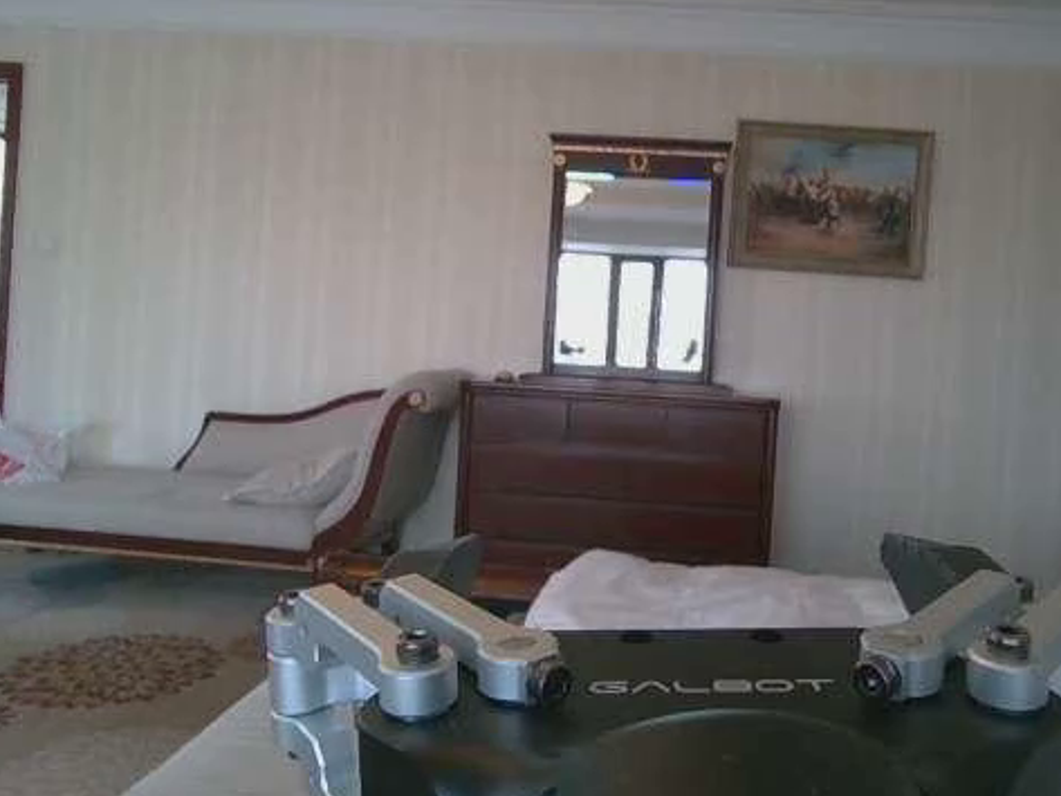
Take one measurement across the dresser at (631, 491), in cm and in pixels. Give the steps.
Actual size ≈ 112.7 cm
Edges: (460, 484), (771, 498)
Apparent size = √((771 − 460)² + (498 − 484)²) = 311 px
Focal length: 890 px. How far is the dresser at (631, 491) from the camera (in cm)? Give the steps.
Depth = focal length × actual size ÷ apparent size = 890 × 112.7 ÷ 311 = 322.5 cm
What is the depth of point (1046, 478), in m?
3.578
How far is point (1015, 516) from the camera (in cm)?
358.4
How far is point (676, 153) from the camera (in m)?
3.569
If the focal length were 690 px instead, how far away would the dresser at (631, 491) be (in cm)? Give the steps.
Depth = focal length × actual size ÷ apparent size = 690 × 112.7 ÷ 311 = 250.0 cm
